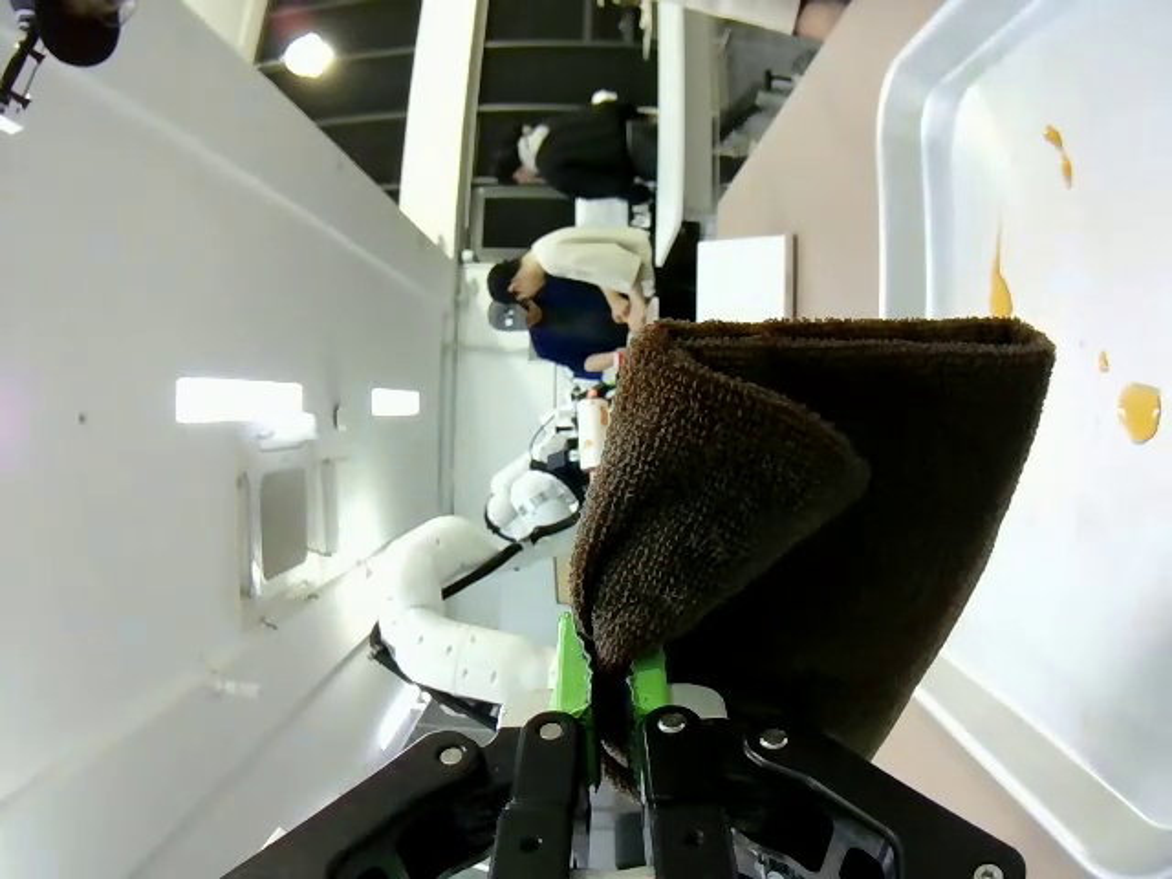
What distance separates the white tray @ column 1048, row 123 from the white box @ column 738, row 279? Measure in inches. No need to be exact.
Approximately 18 inches.
